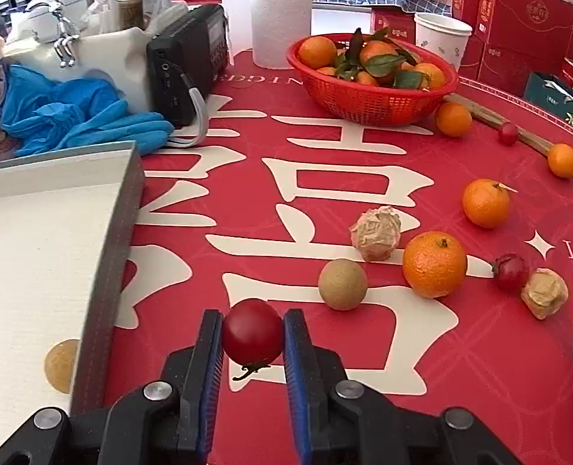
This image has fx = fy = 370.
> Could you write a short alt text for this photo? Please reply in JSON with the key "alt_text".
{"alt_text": "A black robotic gripper around a small red fruit, with oranges and other round items scattered nearby"}
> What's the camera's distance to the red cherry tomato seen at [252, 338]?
0.107 m
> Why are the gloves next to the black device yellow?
They're actually blue, not yellow.
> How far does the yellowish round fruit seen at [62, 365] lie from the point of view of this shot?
0.133 m
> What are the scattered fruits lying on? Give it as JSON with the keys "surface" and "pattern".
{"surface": "red table covering", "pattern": "large cream-coloured characters"}
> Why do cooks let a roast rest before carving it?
So it keeps more of its juices.
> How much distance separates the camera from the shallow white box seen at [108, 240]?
0.173 m
